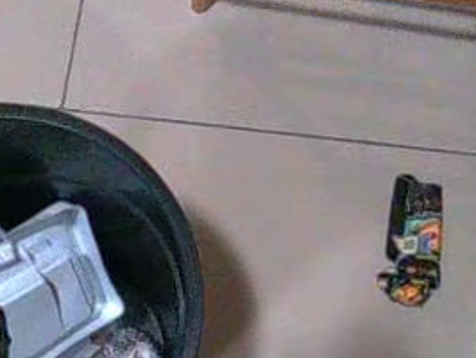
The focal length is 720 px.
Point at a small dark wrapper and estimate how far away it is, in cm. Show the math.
Location: (412, 238)
Endpoints: (404, 306), (425, 184)
Apparent span = √((425 - 404)² + (306 - 184)²) = 124 px
Real span ≈ 12.0 cm
Depth = focal length · real span / apparent span = 720 · 12.0 / 124 = 69.7 cm
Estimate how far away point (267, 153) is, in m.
0.701
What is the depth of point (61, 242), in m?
0.525
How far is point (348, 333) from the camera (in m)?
0.656
